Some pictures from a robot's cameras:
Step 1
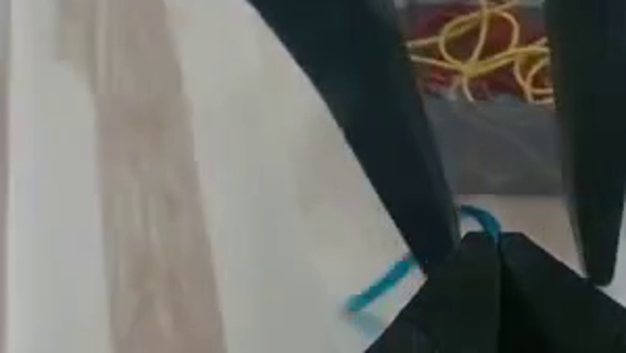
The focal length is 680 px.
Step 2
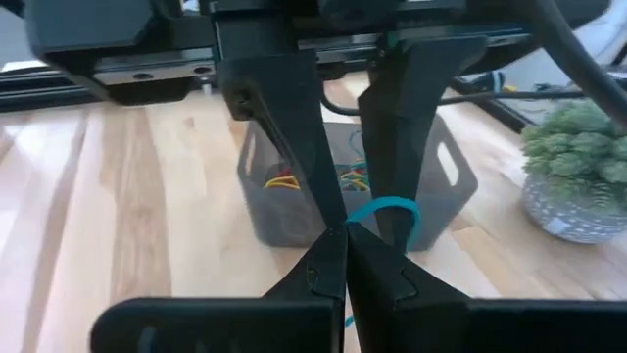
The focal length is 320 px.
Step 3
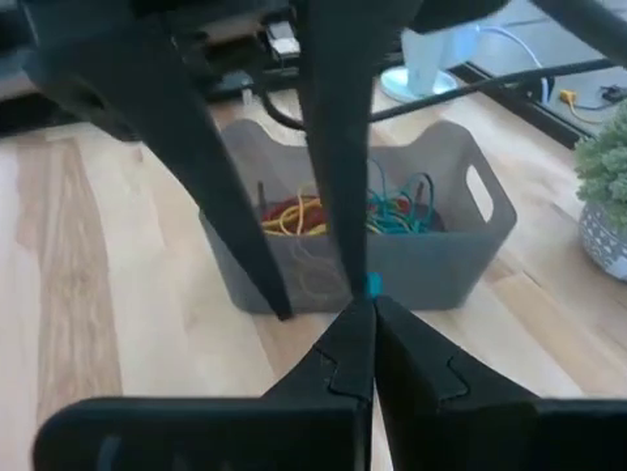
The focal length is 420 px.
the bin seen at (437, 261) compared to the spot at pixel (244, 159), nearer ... The bin seen at (437, 261)
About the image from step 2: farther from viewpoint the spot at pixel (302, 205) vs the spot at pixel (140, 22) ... The spot at pixel (302, 205)
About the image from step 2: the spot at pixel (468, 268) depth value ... 12in
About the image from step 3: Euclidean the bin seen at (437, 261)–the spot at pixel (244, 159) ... 7in
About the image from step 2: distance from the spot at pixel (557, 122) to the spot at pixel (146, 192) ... 17in
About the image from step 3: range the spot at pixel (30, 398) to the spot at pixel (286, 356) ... 6in
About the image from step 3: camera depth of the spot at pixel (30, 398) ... 10in
